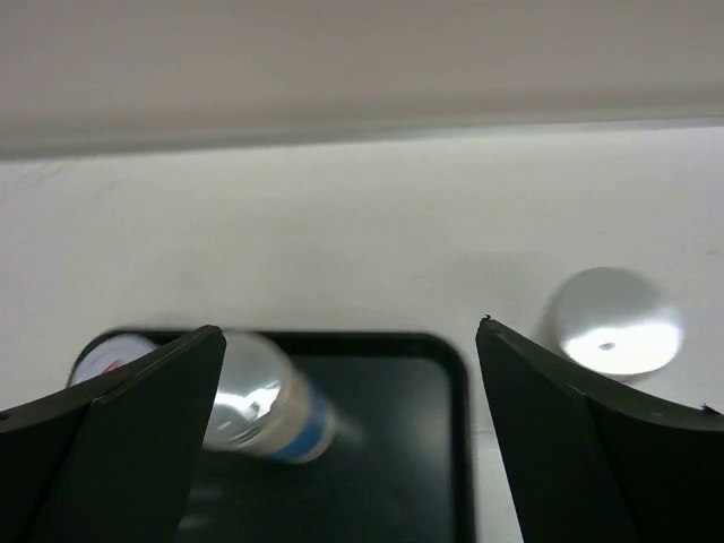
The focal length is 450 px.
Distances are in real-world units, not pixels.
line length point 276,307 to point 242,516 - 17.1 cm
range to point 36,51 - 44.4 cm
distance between point 319,253 and point 385,204 - 8.2 cm
depth at point 242,516 - 33.6 cm
point 319,253 or point 310,431 farther away - point 319,253
point 385,204 depth estimate - 44.3 cm
point 678,72 depth estimate - 39.8 cm
